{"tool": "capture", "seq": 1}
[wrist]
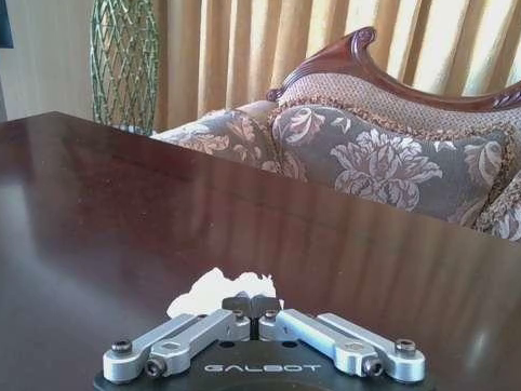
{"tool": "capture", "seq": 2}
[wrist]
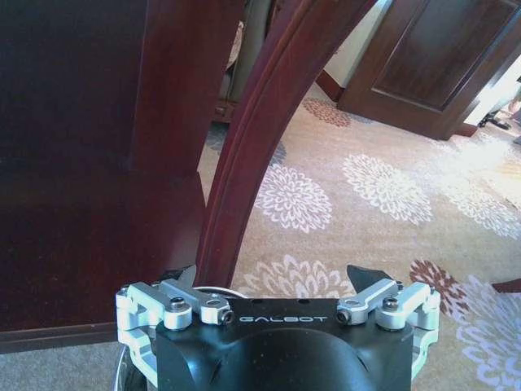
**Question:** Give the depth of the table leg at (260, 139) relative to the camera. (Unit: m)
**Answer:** 0.42 m

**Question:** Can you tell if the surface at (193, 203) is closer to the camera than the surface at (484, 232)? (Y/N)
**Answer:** Y

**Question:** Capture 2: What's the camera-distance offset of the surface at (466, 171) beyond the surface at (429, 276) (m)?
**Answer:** 0.79 m

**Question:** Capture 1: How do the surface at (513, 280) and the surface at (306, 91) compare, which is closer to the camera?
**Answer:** the surface at (513, 280)

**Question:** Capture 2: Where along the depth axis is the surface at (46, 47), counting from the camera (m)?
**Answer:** 0.61 m

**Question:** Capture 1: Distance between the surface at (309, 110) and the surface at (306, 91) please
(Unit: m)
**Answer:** 0.20 m

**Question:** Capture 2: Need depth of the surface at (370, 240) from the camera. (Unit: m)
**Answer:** 1.06 m

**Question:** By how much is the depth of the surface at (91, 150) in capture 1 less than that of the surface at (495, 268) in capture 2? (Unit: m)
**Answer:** 0.73 m

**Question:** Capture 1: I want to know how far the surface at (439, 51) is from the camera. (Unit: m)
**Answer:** 1.86 m

